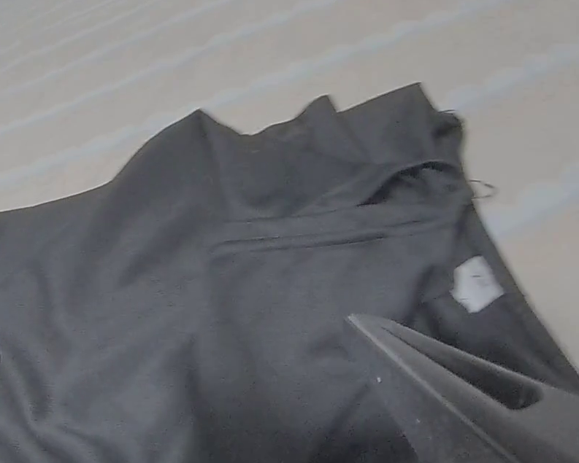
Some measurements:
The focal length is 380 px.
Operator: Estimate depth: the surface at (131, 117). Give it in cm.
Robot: 27.1 cm
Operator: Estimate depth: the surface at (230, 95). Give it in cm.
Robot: 26.1 cm
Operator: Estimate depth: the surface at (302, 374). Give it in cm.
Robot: 15.5 cm
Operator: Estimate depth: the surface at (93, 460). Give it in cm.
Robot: 14.5 cm
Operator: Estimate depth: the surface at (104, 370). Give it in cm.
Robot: 16.6 cm
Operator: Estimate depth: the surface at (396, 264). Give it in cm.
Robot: 16.1 cm
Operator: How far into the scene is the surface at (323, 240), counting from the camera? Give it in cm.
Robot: 17.1 cm
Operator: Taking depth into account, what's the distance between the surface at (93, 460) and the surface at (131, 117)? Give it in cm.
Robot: 23.6 cm
